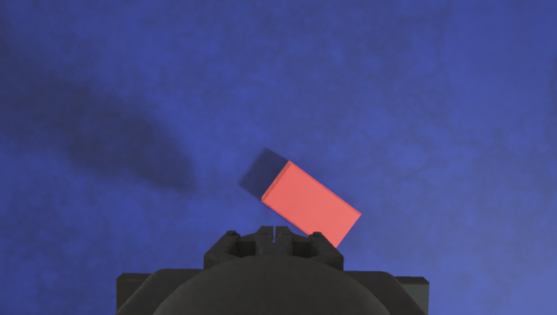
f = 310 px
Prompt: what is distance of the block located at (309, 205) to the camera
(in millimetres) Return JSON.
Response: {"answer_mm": 210}

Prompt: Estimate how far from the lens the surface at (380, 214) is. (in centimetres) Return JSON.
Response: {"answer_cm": 23.1}

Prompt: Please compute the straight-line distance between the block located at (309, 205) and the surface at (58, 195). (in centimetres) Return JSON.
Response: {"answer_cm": 17.9}

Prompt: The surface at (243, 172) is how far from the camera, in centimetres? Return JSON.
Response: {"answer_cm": 22.5}

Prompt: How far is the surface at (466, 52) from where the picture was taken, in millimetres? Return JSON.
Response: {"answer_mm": 227}

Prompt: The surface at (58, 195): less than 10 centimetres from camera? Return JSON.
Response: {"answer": false}

